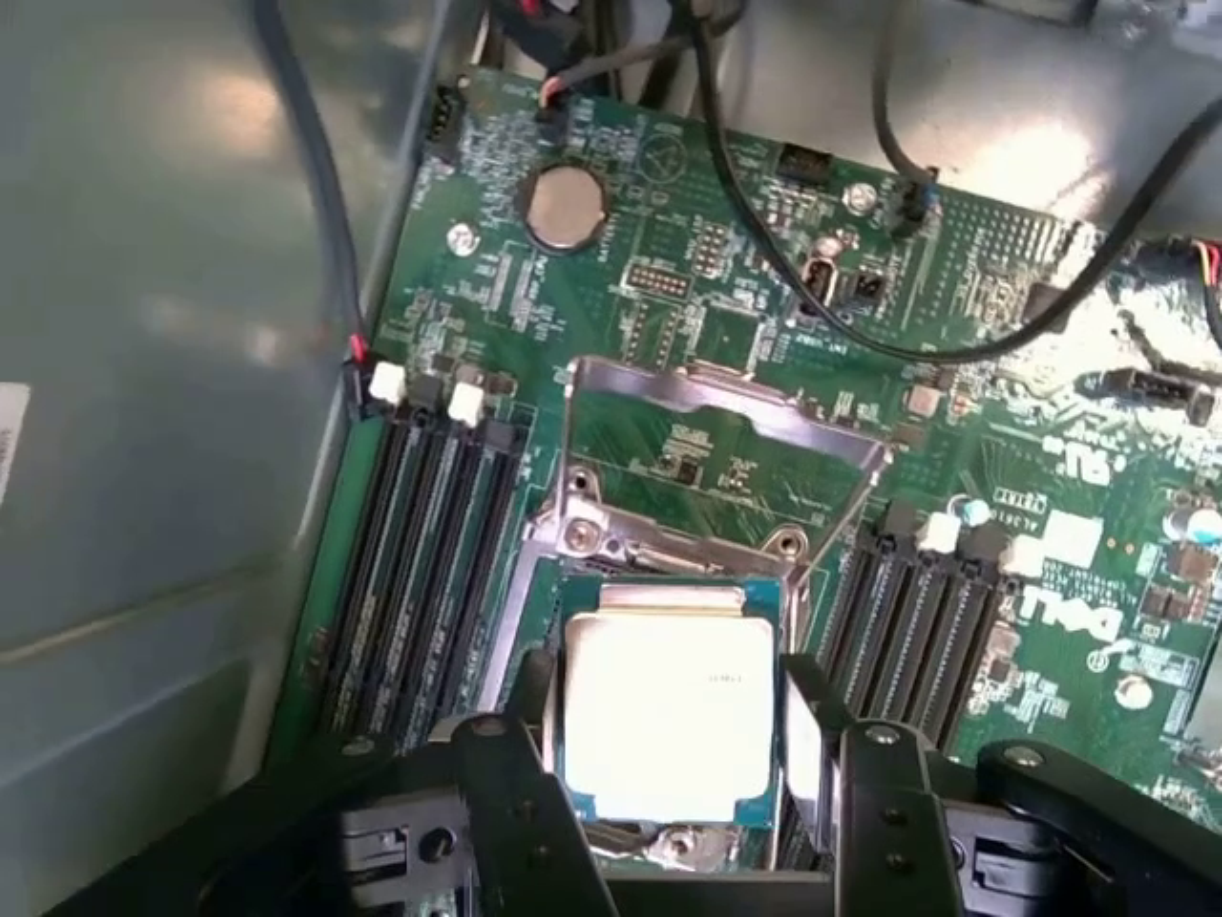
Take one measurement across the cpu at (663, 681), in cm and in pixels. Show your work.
Real size ≈ 4.5 cm
Opposite edges: (660, 822), (666, 581)
Size in pixels = √((666 - 660)² + (822 - 581)²) = 241 px
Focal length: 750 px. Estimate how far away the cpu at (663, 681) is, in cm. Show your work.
Depth = focal length · real size / size in pixels = 750 · 4.5 / 241 = 14.0 cm
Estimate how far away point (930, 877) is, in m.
0.072
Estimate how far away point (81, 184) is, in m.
0.101
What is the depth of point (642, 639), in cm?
14.1
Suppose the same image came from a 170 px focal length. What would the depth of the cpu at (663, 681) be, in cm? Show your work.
Depth = focal length · real size / size in pixels = 170 · 4.5 / 241 = 3.2 cm
